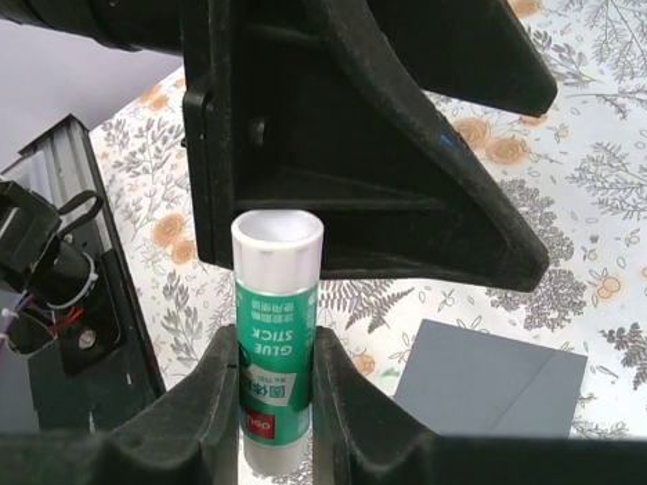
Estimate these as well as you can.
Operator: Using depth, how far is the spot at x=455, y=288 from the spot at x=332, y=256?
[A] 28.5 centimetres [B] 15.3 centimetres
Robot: [A]
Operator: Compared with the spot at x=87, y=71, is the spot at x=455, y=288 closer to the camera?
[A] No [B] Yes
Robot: [B]
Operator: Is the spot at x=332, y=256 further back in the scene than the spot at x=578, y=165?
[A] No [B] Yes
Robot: [A]
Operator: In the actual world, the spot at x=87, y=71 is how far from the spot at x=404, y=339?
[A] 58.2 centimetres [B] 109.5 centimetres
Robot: [A]
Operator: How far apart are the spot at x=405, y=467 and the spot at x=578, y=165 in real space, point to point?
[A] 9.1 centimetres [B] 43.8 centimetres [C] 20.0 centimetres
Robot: [B]
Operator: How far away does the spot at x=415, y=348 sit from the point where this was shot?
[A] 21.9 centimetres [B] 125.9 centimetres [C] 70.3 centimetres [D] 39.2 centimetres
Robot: [D]
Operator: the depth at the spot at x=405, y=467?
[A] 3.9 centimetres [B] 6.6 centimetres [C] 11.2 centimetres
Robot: [A]
